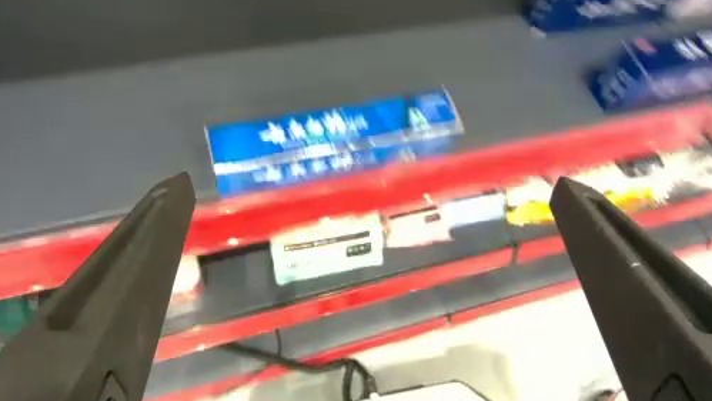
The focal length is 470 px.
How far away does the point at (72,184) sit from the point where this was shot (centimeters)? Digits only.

32.2

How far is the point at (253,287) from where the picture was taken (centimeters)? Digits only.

70.2

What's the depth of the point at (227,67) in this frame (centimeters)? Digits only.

39.4

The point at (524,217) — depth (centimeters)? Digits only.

85.8

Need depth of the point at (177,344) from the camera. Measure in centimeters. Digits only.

65.1

